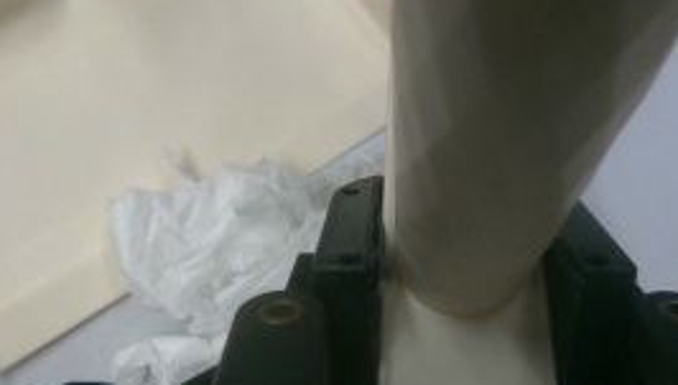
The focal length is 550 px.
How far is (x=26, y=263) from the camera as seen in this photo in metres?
0.179

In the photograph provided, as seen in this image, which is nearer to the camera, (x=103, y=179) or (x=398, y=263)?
(x=398, y=263)

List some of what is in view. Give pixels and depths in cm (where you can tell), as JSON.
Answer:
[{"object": "dustpan", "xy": [47, 133], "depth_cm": 19.8}, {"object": "brush", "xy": [518, 82]}, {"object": "paper", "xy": [202, 230], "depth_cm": 17.5}]

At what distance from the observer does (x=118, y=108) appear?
0.204m

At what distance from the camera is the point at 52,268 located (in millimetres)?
179

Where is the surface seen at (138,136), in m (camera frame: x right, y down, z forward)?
(-0.069, -0.019, 0.200)

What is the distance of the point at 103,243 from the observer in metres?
0.183

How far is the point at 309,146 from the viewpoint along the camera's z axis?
0.661 feet

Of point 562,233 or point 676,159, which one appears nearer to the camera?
point 562,233

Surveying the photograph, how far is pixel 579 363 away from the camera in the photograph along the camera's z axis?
0.250 feet

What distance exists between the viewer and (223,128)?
0.665 ft

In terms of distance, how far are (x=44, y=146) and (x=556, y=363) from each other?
0.180m

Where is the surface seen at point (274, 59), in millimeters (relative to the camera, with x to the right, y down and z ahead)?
(-24, -51, 217)

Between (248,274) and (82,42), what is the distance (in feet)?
0.372

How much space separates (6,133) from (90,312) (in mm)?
71

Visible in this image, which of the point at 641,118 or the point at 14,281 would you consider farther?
the point at 641,118

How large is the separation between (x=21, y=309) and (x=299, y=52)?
0.420 ft

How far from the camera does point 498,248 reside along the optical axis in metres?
0.068
